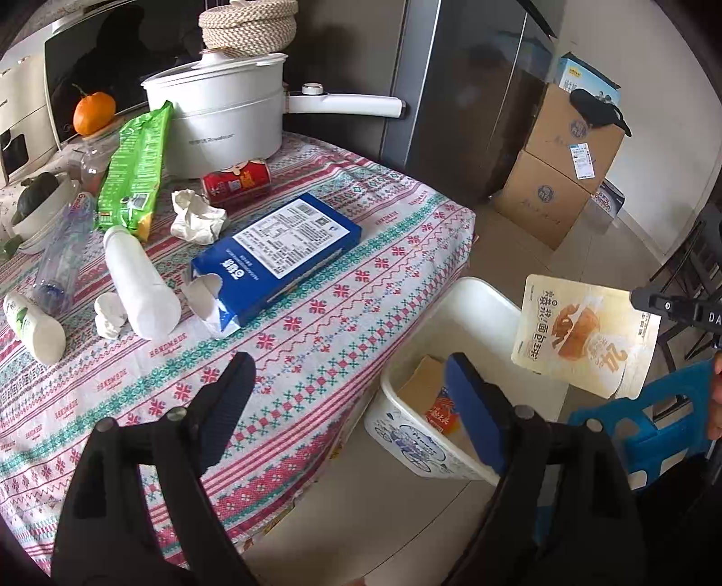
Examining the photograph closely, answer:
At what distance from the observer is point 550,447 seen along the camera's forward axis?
0.175 feet

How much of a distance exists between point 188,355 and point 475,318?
37.6cm

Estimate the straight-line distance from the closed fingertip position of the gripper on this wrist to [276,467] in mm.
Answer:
112

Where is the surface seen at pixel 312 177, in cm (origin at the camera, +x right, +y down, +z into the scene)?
(-5.3, -15.6, 38.6)

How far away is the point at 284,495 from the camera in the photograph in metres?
0.160

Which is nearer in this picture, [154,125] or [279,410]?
[279,410]

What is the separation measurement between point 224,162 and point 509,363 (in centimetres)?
52.7

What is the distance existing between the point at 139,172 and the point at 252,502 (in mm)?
390

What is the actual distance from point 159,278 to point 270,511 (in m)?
0.217

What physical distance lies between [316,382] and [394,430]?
0.188 meters

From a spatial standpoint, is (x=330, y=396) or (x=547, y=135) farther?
(x=547, y=135)

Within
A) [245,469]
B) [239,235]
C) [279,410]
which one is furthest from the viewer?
[239,235]

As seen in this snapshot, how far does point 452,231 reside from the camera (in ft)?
1.046

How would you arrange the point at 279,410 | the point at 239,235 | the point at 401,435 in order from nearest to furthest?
the point at 279,410
the point at 239,235
the point at 401,435

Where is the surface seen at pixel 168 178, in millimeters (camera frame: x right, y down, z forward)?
(-298, -175, 365)

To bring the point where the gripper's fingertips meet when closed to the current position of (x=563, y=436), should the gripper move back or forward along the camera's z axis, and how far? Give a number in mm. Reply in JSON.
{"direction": "back", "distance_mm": 75}

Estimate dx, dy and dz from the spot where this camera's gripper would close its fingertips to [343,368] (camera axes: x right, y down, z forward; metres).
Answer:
(-0.004, 0.032, 0.082)

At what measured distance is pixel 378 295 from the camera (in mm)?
262

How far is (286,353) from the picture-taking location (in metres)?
0.216

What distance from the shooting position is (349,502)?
14.24 inches

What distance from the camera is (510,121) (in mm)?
691

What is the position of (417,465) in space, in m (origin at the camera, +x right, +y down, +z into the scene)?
(0.107, 0.284, 0.356)

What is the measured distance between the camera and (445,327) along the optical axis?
0.422 meters

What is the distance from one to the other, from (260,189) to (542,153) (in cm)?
96.1

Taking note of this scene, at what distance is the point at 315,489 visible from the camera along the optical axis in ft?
1.214

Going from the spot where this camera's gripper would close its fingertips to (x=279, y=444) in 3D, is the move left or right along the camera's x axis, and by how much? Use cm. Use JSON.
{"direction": "left", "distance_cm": 4.9}

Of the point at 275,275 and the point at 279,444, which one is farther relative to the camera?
the point at 275,275
